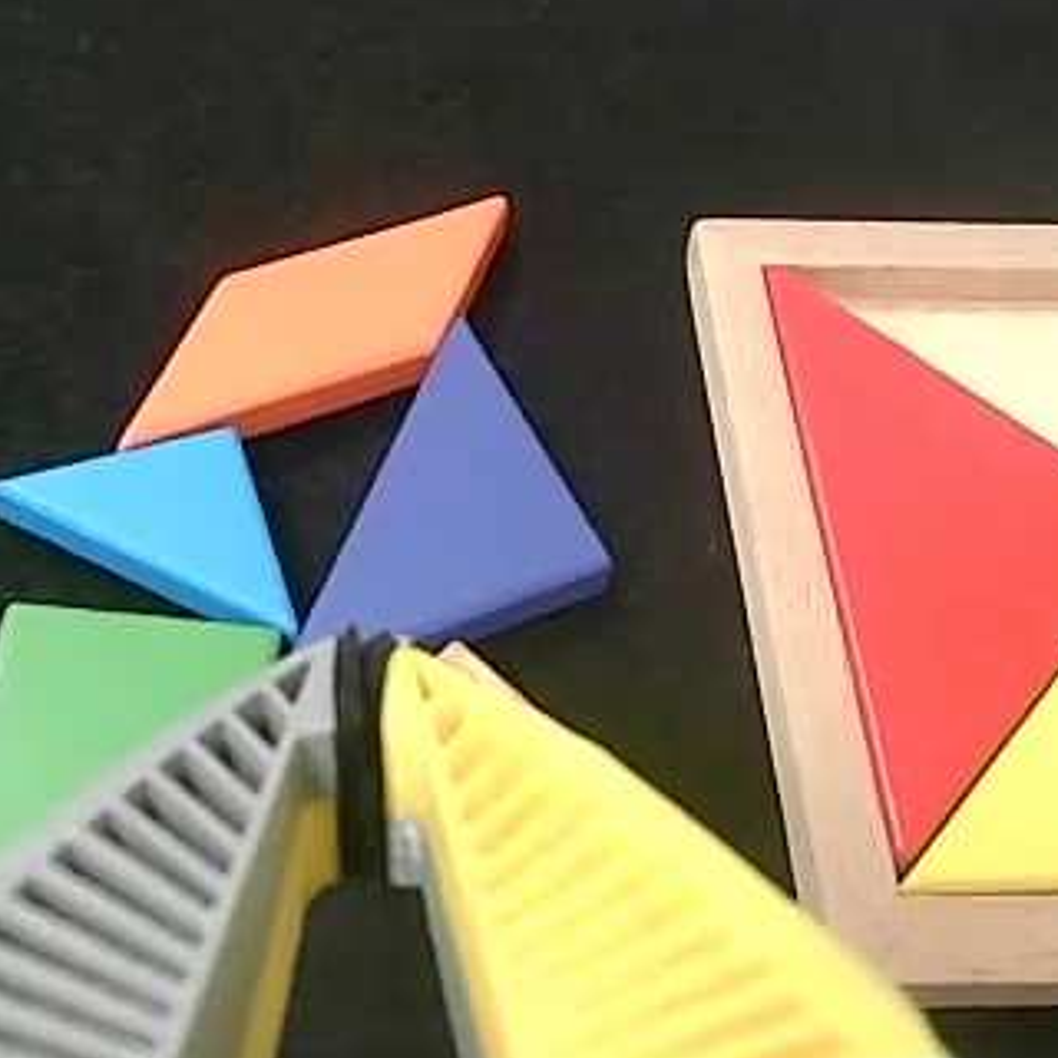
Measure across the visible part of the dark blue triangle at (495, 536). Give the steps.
Real span ≈ 3.2 cm
Opposite edges: (377, 477), (599, 588)
Span in the image = √((599 - 377)² + (588 - 477)²) = 248 px
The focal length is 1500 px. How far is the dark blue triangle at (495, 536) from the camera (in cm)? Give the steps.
Distance = focal length × real span / span in the image = 1500 × 3.2 / 248 = 19.4 cm
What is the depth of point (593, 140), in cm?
24.9
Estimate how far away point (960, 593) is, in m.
0.194
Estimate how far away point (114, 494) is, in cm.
19.4
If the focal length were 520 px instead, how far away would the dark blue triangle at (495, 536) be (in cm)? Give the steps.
Distance = focal length × real span / span in the image = 520 × 3.2 / 248 = 6.7 cm
